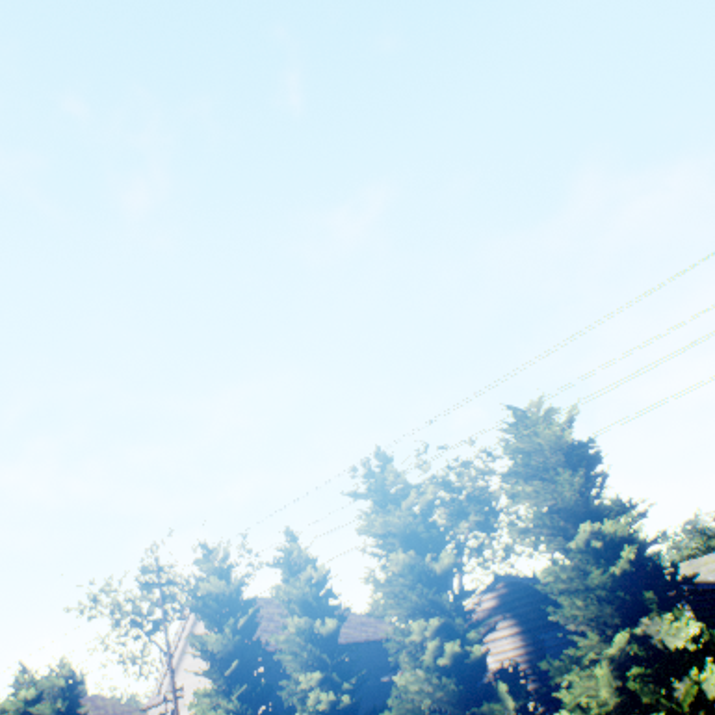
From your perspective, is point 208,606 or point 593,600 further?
point 208,606

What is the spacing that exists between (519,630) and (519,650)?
0.70m

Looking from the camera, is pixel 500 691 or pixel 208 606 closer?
pixel 500 691

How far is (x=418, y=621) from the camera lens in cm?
1825

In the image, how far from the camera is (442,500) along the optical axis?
155 feet

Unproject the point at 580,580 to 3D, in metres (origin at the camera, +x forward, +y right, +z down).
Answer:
(17.18, 6.10, 6.51)

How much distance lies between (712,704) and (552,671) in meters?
3.78

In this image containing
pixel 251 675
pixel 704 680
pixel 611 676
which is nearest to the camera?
pixel 704 680

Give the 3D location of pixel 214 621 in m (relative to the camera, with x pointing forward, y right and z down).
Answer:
(25.28, -6.61, 12.41)

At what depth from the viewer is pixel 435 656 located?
18.8m

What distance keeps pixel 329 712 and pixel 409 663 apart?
4727 mm

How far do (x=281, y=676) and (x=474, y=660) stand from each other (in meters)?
16.8

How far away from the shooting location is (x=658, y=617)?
1545 cm

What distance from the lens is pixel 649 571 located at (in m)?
16.1

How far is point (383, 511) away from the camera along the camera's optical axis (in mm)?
22400

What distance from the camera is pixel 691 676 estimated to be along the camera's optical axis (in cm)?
1438

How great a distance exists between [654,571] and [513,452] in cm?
472

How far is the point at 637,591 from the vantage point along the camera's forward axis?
16.8m

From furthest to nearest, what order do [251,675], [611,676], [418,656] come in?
[251,675] → [418,656] → [611,676]

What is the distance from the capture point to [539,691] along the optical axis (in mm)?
17468

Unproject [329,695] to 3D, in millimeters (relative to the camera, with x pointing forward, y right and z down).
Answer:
(19957, -1028, 12322)

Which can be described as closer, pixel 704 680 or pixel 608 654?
pixel 704 680

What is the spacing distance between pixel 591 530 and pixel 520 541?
57.7 m
